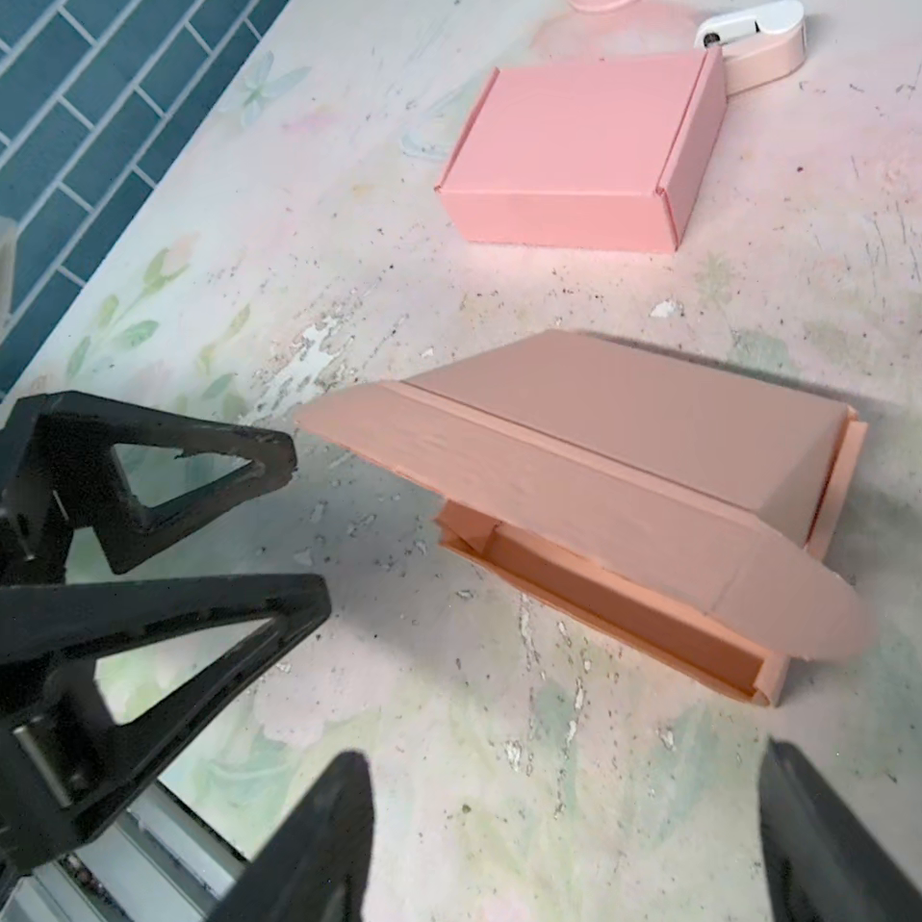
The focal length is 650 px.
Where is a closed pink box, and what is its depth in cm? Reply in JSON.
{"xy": [584, 154], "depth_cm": 36.9}
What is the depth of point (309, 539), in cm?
37.2
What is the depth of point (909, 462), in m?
0.27
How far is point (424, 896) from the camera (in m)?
0.27
